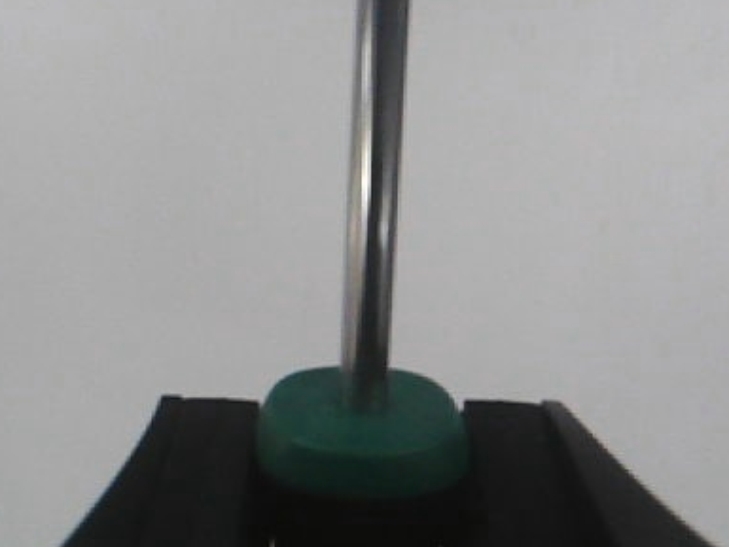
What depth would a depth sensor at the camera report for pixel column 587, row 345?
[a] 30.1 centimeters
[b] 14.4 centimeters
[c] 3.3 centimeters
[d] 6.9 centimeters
[a]

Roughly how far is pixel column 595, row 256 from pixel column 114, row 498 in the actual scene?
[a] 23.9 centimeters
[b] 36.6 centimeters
[a]

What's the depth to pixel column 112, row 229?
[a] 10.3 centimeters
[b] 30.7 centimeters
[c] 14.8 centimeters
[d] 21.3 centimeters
[b]

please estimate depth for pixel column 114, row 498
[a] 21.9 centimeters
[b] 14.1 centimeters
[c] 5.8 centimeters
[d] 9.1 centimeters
[d]

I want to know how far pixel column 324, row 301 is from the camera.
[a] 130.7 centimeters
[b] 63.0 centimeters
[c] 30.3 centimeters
[c]

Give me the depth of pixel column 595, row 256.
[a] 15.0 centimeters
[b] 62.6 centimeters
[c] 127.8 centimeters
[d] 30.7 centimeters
[d]

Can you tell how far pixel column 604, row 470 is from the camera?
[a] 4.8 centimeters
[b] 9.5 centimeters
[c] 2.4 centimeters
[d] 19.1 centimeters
[b]

